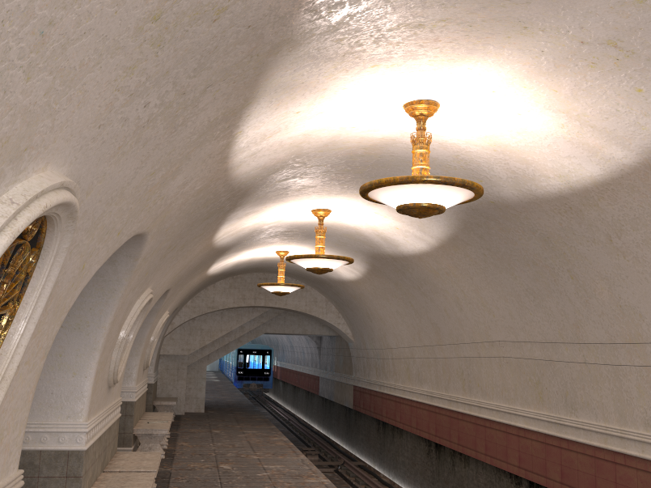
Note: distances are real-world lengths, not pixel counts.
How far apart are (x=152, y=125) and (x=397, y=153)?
13.8ft

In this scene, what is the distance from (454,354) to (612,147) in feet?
24.4

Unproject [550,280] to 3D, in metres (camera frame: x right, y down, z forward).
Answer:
(2.64, 0.43, 8.45)

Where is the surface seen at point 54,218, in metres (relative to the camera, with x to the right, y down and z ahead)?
(-1.11, -0.11, 2.93)

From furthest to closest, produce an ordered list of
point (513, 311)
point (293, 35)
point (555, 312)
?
point (513, 311) > point (555, 312) > point (293, 35)

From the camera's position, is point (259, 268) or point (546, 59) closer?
point (546, 59)

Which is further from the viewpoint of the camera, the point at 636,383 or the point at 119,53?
the point at 636,383

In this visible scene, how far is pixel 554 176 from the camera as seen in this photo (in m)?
6.69

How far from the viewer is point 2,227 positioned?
2.37 meters

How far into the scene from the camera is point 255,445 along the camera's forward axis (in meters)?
14.7

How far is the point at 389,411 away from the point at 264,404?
2180 cm

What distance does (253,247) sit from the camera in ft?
46.0

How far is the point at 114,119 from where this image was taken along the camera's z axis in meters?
3.02

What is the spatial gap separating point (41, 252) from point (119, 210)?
119 cm

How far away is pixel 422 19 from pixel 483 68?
1.03 meters

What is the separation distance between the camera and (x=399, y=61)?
4924 mm

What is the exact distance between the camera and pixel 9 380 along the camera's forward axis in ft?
10.5

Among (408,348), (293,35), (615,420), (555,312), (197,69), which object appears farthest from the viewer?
(408,348)

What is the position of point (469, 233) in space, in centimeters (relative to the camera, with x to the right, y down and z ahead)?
(186, -14, 928)

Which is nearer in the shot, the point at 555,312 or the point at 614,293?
the point at 614,293

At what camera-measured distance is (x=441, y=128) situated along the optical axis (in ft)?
21.4

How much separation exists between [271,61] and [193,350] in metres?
17.0

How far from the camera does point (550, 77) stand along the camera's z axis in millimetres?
5120
